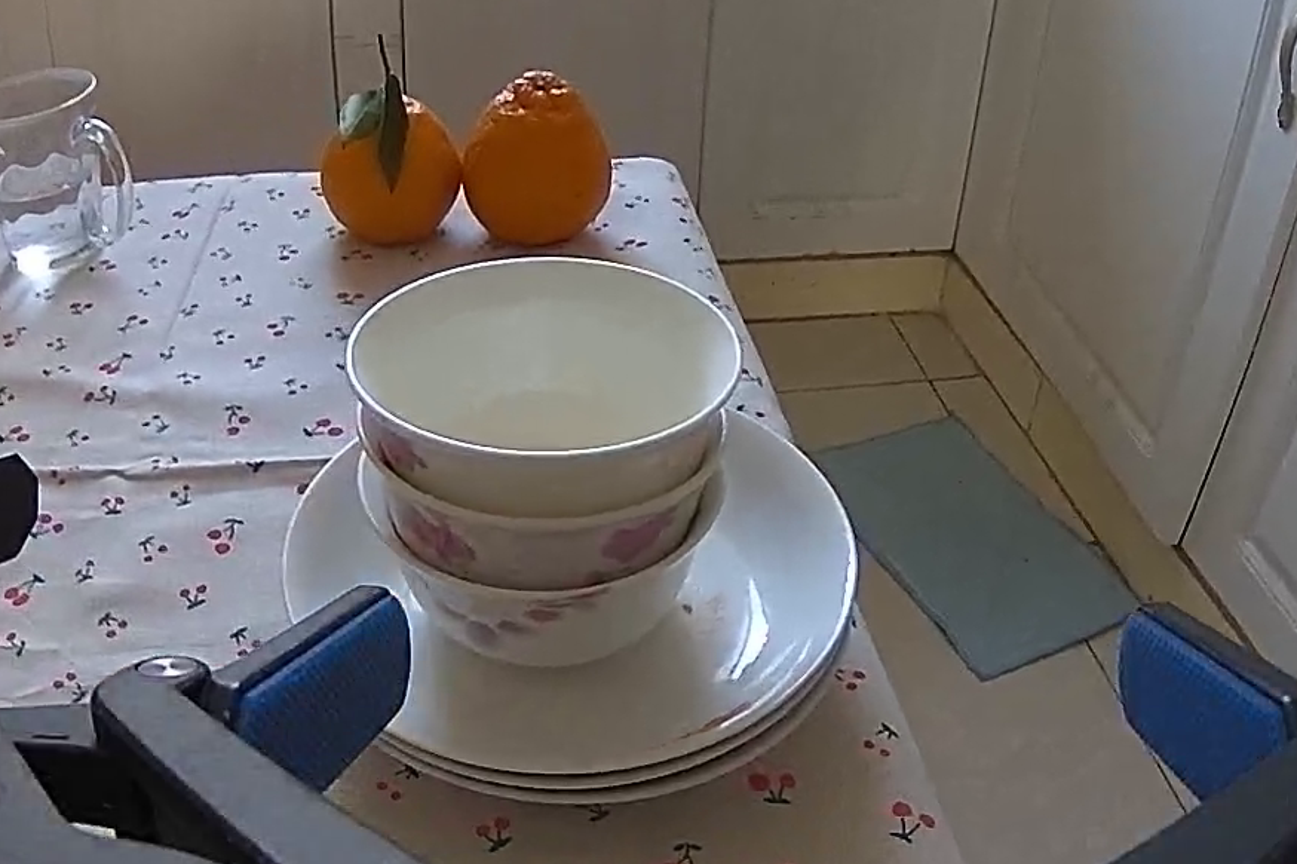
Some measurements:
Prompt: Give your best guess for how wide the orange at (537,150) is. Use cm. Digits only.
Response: 8.1

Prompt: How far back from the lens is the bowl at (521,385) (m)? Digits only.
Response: 0.326

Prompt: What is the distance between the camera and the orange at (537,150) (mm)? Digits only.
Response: 557

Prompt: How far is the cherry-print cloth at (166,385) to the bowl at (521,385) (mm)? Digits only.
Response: 236

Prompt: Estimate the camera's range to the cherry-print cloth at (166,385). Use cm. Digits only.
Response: 45.2

